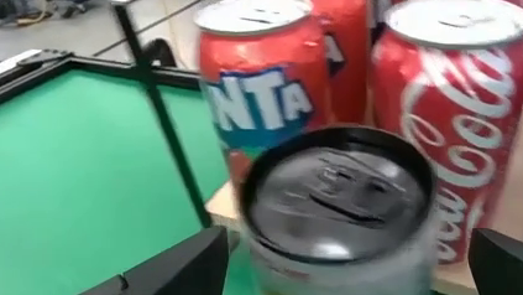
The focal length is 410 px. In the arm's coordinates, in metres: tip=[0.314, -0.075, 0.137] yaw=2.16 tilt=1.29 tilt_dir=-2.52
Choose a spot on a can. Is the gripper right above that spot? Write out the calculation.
Can: at (345, 248)
Going straight down, the gripper lands at: (352, 243)
Gap right in the image ≈ -0.002 m
Gap up in the image ≈ -0.014 m
Image right, in the arm's axes = (cos(yaw), sin(yaw)) = (cos(2.16), sin(2.16)) = (-0.556, 0.831)
Image up, in the arm's axes = (-sin(yaw), cos(yaw)) = (-0.831, -0.556)
Move = gap right × image right + gap up × image up = -0.002 × (-0.556, 0.831) + (-0.014) × (-0.831, -0.556) = (0.013, 0.006) m
Target = tip + move = (0.314, -0.075) + (0.013, 0.006) = (0.327, -0.069) m
Length of the move = √(0.013² + 0.006²) = 0.014 m
Lined up (within 0.02 m)? 0.014 < 0.02, so yes
